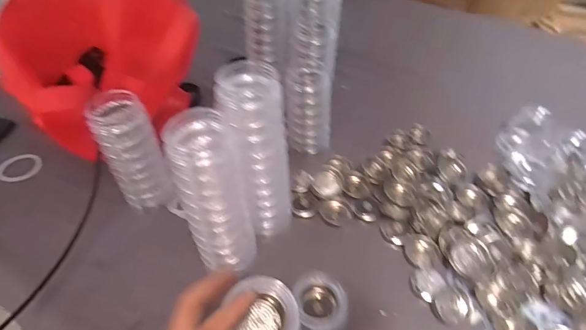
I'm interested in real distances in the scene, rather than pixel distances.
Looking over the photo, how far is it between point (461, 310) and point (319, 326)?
169 mm

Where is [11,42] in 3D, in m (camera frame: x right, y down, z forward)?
(-0.341, -0.149, 0.439)

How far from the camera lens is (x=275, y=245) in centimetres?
48.5

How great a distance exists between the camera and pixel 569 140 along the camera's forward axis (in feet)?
2.052

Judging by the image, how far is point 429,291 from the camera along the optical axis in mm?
441

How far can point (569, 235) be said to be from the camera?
1.542 ft

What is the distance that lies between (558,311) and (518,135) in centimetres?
31.2

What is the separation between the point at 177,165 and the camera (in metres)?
0.342

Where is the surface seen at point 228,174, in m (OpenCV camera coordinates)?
(-0.064, 0.009, 0.357)

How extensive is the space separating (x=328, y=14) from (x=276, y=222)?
0.367 meters

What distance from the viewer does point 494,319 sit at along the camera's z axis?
0.408 metres

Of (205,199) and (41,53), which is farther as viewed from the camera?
(41,53)

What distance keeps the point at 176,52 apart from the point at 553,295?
550 mm

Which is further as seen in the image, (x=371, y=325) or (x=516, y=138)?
(x=516, y=138)

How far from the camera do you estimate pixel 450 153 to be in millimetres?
573

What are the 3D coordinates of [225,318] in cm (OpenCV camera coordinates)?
(-5.0, 11.2, 26.5)

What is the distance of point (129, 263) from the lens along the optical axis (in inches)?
17.77

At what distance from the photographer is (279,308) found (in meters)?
0.298

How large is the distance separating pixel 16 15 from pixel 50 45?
0.202ft

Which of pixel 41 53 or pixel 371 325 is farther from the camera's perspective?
pixel 41 53

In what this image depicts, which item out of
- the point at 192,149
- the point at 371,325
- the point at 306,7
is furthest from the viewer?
the point at 306,7

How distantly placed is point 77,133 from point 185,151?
0.207m

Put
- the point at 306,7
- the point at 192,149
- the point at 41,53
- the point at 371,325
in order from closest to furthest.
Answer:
the point at 192,149 → the point at 371,325 → the point at 41,53 → the point at 306,7
